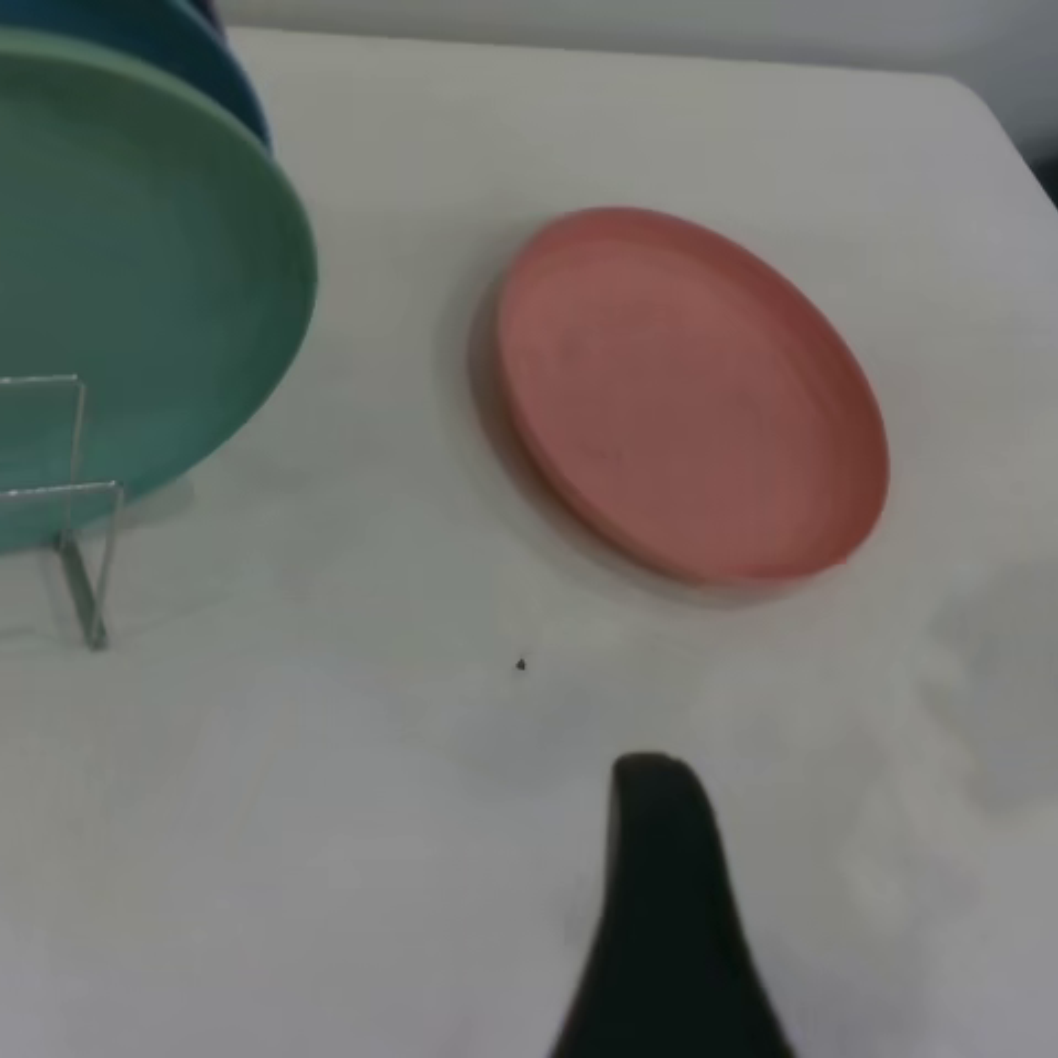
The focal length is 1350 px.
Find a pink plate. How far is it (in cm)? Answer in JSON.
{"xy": [691, 402], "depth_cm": 61.5}
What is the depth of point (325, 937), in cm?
43.1
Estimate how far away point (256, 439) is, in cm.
51.3
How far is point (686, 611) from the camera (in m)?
0.557
